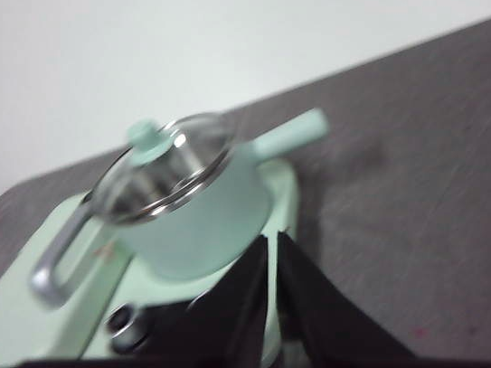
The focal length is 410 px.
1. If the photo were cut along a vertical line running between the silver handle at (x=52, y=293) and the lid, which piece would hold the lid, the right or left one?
right
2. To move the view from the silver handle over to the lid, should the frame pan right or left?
right
